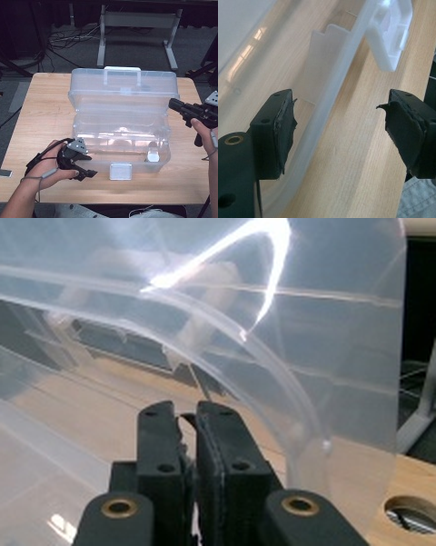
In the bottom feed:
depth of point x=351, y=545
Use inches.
The camera is 2.5 inches from point x=351, y=545.

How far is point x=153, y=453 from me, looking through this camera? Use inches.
That's 3.3 inches.

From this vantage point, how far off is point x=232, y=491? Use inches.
Somewhere near 3.1 inches.

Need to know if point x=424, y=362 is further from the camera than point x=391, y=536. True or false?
True.

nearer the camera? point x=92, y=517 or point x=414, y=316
That's point x=92, y=517.

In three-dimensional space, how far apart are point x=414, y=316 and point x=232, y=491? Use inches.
I get 86.7 inches.

